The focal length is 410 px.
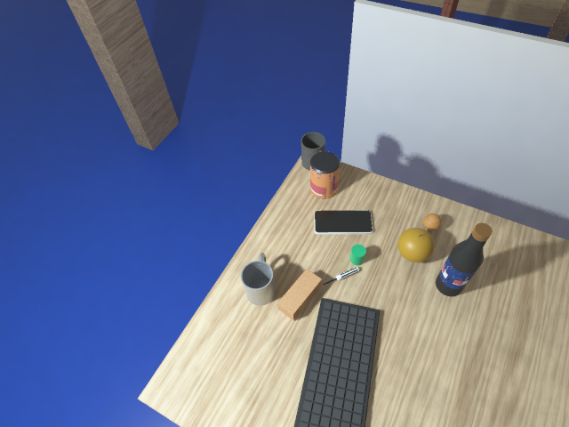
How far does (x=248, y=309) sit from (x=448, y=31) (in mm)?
883

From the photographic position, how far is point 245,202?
205.3 centimetres

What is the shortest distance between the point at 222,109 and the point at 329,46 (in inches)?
35.06

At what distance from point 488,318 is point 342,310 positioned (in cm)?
31.3

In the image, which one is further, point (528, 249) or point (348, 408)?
point (528, 249)

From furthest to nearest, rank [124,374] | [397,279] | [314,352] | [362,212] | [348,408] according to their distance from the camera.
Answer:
[124,374]
[362,212]
[397,279]
[314,352]
[348,408]

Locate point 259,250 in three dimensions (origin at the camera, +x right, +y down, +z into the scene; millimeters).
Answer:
(-63, 91, 1015)

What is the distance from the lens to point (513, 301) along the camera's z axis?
2.971 ft

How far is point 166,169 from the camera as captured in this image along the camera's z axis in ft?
7.246

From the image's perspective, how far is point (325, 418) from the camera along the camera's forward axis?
0.778m

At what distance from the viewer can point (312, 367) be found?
832mm

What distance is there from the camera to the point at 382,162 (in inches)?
62.24

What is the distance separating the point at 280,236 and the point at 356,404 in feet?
1.384

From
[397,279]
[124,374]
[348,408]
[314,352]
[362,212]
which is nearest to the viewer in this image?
[348,408]

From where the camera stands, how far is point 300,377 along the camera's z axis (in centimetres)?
83.9

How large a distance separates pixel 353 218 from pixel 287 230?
0.170 meters

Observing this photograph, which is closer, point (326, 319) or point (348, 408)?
point (348, 408)

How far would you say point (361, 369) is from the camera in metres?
0.825

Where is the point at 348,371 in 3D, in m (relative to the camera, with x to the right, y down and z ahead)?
(0.130, 0.318, 0.827)

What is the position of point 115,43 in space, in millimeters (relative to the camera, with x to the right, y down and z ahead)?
(-742, -746, 1800)

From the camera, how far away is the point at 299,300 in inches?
35.17

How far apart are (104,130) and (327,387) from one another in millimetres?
2136

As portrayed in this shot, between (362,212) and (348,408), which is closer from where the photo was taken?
(348,408)
